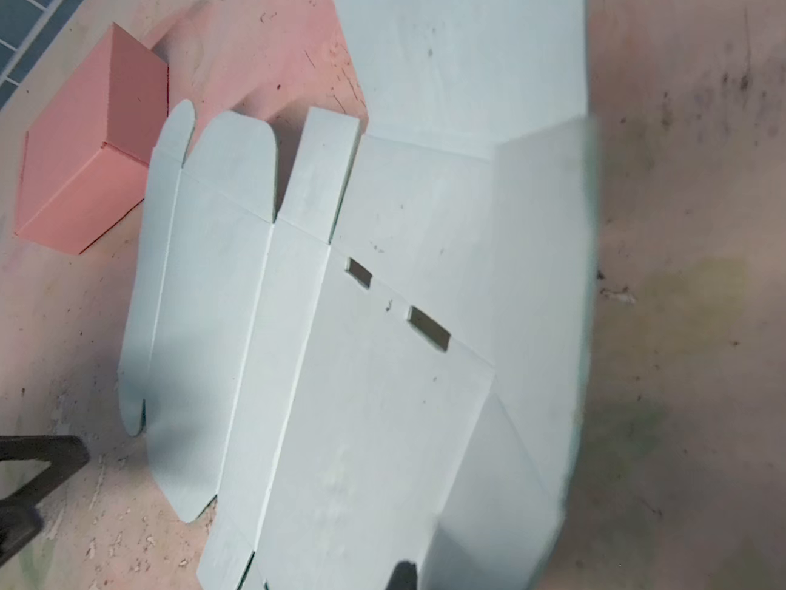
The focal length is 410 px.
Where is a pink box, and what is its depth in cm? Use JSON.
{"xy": [90, 141], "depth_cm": 28.4}
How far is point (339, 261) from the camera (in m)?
0.176
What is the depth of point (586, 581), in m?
0.134
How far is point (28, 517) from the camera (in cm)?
16.1
